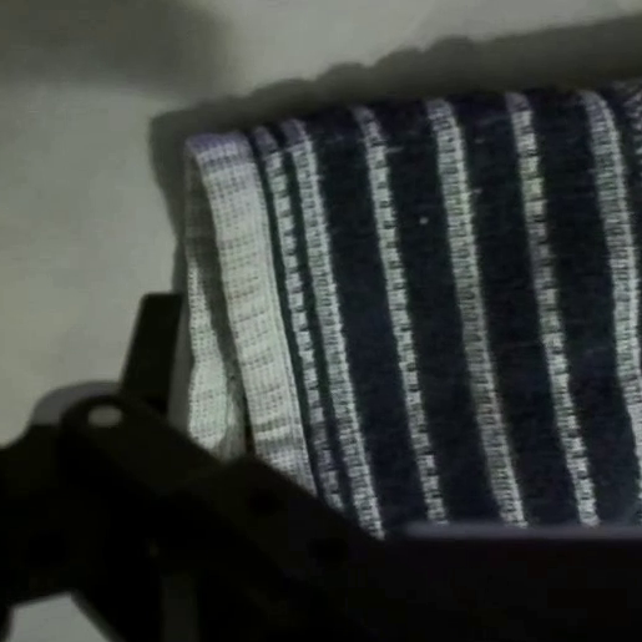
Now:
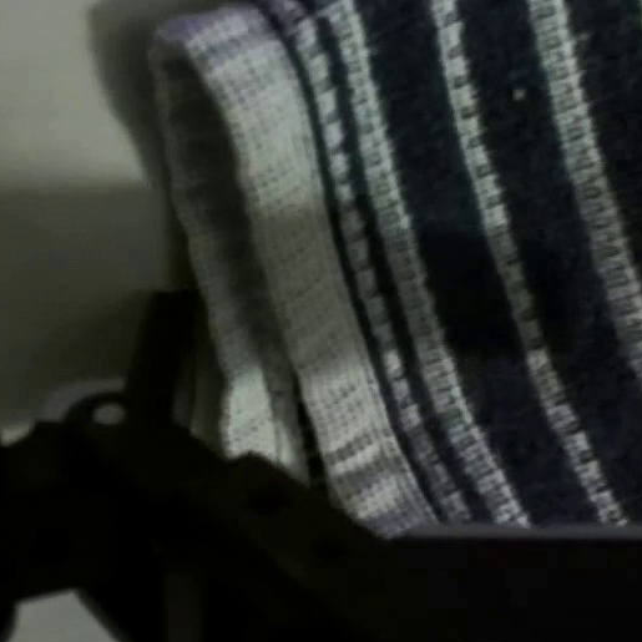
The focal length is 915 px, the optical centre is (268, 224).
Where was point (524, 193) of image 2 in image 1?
[419, 285]
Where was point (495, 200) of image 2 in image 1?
[399, 285]
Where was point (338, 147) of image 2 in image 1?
[289, 232]
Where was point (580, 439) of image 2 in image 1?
[429, 459]
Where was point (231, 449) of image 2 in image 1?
[191, 403]
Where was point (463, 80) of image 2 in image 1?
[386, 203]
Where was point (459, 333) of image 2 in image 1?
[359, 368]
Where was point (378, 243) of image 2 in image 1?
[311, 297]
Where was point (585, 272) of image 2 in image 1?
[454, 347]
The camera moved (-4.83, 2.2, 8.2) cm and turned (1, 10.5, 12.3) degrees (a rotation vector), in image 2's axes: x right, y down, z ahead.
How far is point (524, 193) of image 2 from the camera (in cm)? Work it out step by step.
Same point in image 1: (419, 285)
Lens distortion: small
Corrected for the turn = (419, 285) rotated by (-1, -10.5, -12.3) degrees = (262, 285)
Shift in x = 262 − 524 = -262 px
Pixels from centre = 262 − 268 = -6 px
Depth = (focal length × move right − pixels from centre × move ahead) / shift = (915 × (-4.83) − (-6) × 8.2) / (-262) = (-4419.45 − (-49.2)) / (-262) = -4370.25 / (-262) = 16.7 cm
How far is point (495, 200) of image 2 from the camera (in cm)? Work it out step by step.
Same point in image 1: (399, 285)
Lens distortion: small
Corrected for the turn = (399, 285) rotated by (-1, -10.5, -12.3) degrees = (243, 289)
Shift in x = 243 − 495 = -252 px
Pixels from centre = 243 − 268 = -25 px
Depth = (focal length × move right − pixels from centre × move ahead) / shift = (915 × (-4.83) − (-25) × 8.2) / (-252) = (-4419.45 − (-205)) / (-252) = -4214.45 / (-252) = 16.7 cm
